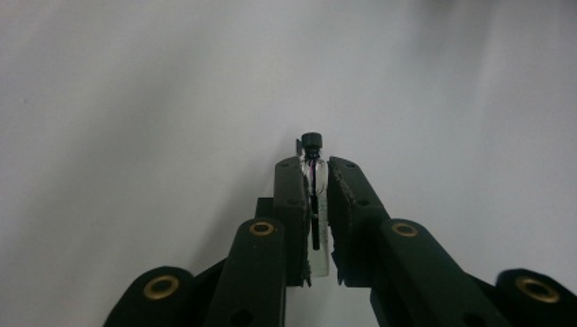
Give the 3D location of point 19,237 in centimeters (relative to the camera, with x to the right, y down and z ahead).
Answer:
(-10.4, 2.8, 11.3)

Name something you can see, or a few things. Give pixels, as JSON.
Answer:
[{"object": "small glass vial", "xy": [313, 198]}]

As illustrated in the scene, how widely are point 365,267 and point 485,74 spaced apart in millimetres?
146

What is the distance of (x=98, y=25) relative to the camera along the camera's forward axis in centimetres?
14.9

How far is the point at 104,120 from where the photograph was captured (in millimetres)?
132

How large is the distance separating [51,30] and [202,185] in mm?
111

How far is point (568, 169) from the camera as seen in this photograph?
0.149 m

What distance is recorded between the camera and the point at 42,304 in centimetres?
10.7

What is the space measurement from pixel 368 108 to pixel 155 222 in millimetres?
112

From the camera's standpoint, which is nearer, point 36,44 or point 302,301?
point 302,301

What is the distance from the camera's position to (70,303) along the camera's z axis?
0.108 m

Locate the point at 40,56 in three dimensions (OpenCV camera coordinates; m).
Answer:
(-0.118, -0.051, 0.140)

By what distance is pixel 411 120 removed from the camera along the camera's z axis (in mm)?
150

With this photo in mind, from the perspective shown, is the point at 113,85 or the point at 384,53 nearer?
the point at 113,85

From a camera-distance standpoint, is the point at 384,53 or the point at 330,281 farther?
the point at 384,53

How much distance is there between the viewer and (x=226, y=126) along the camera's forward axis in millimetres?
138

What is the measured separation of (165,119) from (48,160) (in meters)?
0.050

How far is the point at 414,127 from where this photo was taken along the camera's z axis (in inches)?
5.85
